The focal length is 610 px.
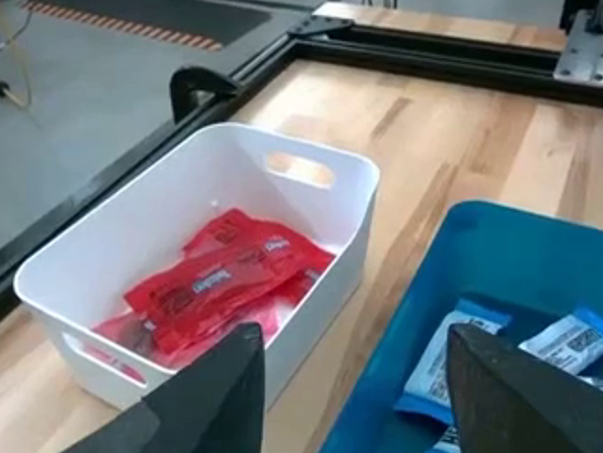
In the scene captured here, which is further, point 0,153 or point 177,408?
point 0,153

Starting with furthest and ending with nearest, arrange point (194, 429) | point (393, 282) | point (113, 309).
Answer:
point (393, 282) > point (113, 309) > point (194, 429)

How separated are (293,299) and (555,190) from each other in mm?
241

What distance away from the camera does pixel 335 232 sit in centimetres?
43.0

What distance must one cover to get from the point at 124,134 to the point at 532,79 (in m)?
1.953

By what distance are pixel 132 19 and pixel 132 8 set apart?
0.167 meters

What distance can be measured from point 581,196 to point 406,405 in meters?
0.255

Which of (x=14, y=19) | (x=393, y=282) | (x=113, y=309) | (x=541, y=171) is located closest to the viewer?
(x=113, y=309)

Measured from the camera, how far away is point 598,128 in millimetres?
556

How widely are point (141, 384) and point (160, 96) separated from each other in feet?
7.805

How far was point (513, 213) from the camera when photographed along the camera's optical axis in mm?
362

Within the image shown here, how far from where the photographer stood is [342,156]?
396 millimetres

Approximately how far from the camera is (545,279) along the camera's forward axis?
373 millimetres

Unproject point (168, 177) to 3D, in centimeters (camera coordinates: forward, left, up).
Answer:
(40.7, 8.9, 3.2)

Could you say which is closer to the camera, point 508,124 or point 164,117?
point 508,124

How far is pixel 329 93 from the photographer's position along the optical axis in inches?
25.08

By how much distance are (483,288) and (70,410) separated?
0.868 feet

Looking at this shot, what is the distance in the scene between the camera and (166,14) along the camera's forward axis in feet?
10.734

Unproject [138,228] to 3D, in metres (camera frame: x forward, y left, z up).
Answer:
(0.394, 0.106, -0.001)

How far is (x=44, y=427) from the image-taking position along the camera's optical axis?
34.0 cm

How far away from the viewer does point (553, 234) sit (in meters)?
0.357

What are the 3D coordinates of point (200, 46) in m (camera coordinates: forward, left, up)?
(2.917, 0.484, 0.857)

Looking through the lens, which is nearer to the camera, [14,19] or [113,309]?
[113,309]
